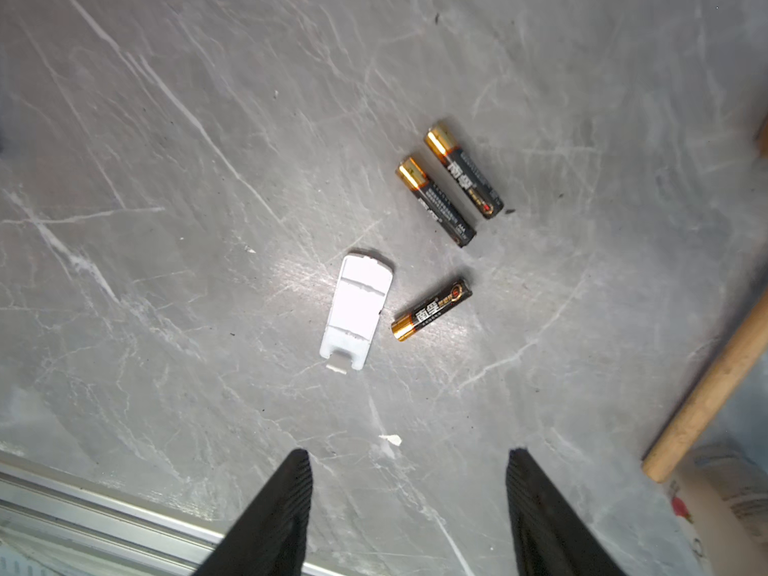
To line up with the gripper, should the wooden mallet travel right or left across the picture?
left
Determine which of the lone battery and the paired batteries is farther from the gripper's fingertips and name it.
paired batteries
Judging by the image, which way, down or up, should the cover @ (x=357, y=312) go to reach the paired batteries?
up
